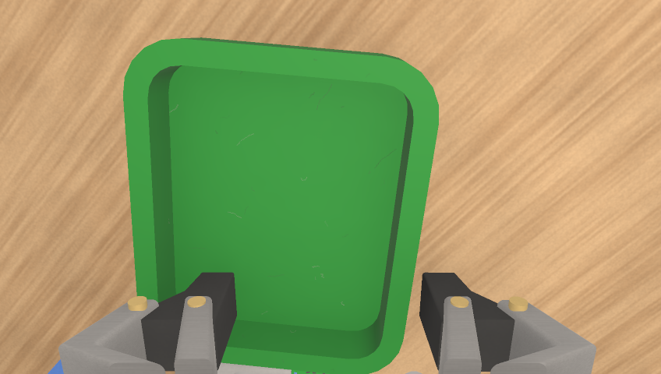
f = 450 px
Let me know the depth of the tray located at x=283, y=192. Measure in mm. Answer in a sentence.
Looking through the camera, the tray located at x=283, y=192 is about 131 millimetres away.
what is distance of the spot at pixel x=0, y=31 to the camera
Measure in mm. Answer in a sentence.
The range from the camera to the spot at pixel x=0, y=31 is 123 millimetres.
How far away does the spot at pixel x=40, y=231 sit from the point where this was shot (mm)? Answer in a sentence.
The range from the camera to the spot at pixel x=40, y=231 is 143 millimetres.
What's the distance from my viewpoint to the spot at pixel x=239, y=357 (mm)? Answer in a sentence.
In camera coordinates, the spot at pixel x=239, y=357 has a depth of 135 millimetres.
hey which is further back, the spot at pixel x=222, y=27 or the spot at pixel x=47, y=233
Answer in a sentence.
Checking the spot at pixel x=222, y=27 against the spot at pixel x=47, y=233, the farther from the camera turns out to be the spot at pixel x=47, y=233.
Give me the range from the camera to the spot at pixel x=420, y=328. Measure in mm. Answer in a sentence.
From the look of it, the spot at pixel x=420, y=328 is 148 millimetres from the camera.
What distance is the spot at pixel x=383, y=327 from the camera at (mm)? Answer in a sentence.
Relative to the camera, the spot at pixel x=383, y=327 sits at a depth of 130 millimetres.
